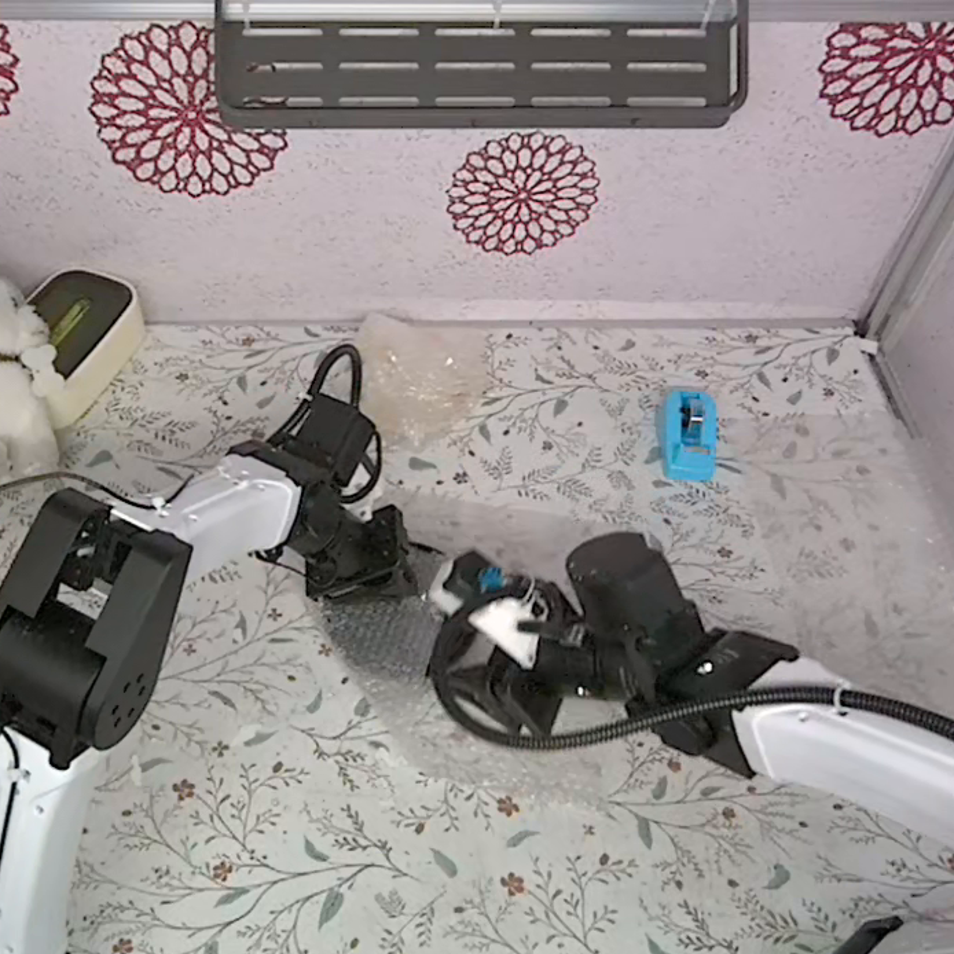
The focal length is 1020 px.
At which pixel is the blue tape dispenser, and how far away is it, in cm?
(692, 422), 110.4 cm
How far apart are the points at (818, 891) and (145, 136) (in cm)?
94.7
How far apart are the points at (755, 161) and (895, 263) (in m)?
0.237
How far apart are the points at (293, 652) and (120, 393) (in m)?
0.391
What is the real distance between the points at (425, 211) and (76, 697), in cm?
76.0
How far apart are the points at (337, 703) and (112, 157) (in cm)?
61.7
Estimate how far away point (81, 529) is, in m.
0.590
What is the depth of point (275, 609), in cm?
99.9
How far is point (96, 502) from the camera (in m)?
0.606
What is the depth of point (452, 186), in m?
1.146
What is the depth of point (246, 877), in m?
0.843
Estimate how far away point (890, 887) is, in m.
0.839
